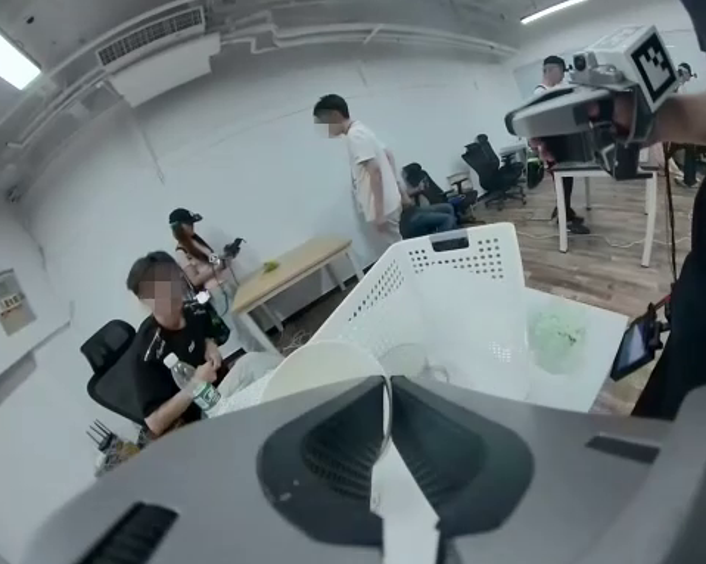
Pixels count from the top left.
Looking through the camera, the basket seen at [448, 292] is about 0.47 meters away.
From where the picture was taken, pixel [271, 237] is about 2.36 meters away.
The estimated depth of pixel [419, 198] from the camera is 2.68 meters.
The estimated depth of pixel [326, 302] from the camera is 2.68 meters.
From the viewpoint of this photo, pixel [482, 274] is 0.41 meters away.
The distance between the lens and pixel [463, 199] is 2.49 meters.
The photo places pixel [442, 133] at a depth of 2.83 meters.
